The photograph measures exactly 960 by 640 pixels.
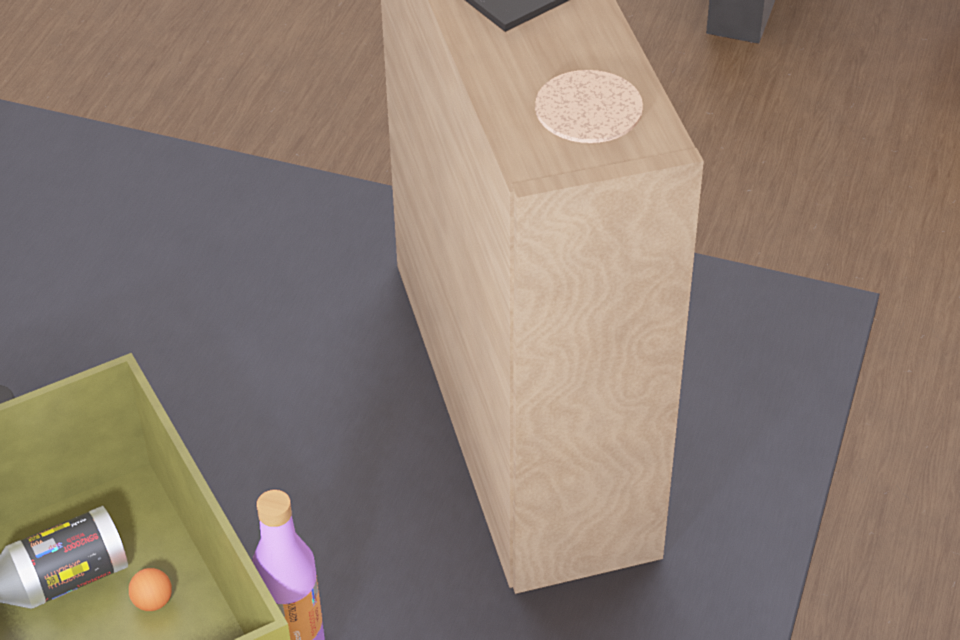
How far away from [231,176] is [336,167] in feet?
4.102

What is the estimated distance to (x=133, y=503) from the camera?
1.958 meters

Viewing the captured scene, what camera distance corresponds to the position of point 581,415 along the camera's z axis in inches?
66.86

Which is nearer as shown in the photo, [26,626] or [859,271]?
[26,626]

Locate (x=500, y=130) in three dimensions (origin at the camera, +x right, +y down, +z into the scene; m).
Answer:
(0.017, -0.158, 1.535)

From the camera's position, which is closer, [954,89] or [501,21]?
[501,21]

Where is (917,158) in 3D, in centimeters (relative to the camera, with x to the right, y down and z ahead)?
(84.9, -31.3, 356.1)

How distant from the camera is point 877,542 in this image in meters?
2.931

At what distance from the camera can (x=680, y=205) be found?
1535 mm

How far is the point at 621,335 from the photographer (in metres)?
1.633

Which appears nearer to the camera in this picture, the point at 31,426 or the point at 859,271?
the point at 31,426

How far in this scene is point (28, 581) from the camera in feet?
5.977

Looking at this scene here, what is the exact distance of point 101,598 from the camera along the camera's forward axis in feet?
6.148

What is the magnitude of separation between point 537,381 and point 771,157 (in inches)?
79.66

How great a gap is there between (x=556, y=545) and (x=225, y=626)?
13.52 inches

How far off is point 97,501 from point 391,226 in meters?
0.520

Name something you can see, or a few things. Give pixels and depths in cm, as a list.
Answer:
- ball [150,589]: 183.4 cm

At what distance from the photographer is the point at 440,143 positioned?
1748 mm
